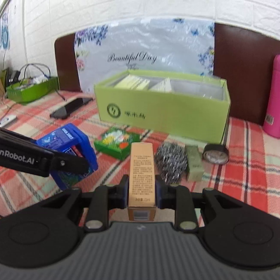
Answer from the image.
Measured from the camera, the spot at pixel 187,143 is 29.3 centimeters away.
The vector from the green box located at 162,107 to the table located at 258,172 has a length of 21.1 centimeters.
The distance between the lens and the steel scrubber located at 170,160 is 22.2 centimeters.
From the viewpoint of this photo, the spot at pixel 36,133 is 35.1 centimeters away.
The estimated distance from the steel scrubber located at 170,160 to the olive-green little box located at 193,165 is 3.4 centimeters.
